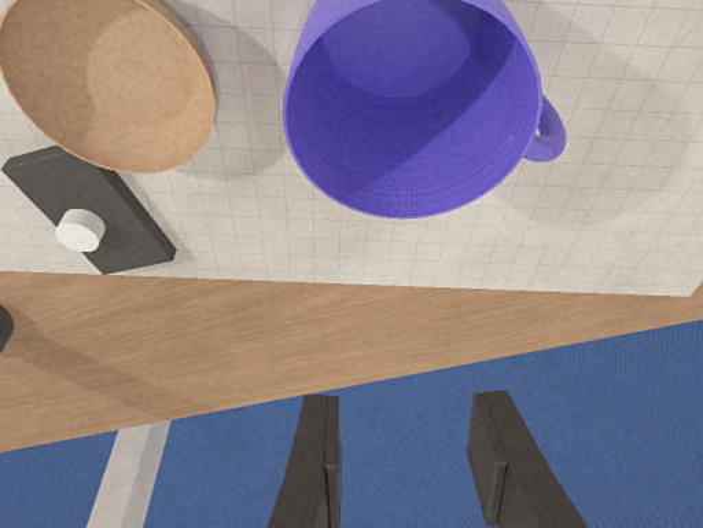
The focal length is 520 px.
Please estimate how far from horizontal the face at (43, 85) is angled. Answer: 49°
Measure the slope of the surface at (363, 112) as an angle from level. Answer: 82°
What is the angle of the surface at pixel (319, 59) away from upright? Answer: 9°
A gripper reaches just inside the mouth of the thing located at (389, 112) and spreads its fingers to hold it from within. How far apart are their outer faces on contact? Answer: 8.5 centimeters
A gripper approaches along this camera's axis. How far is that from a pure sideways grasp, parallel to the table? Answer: 42°
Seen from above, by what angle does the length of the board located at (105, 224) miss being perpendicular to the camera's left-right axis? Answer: 18°
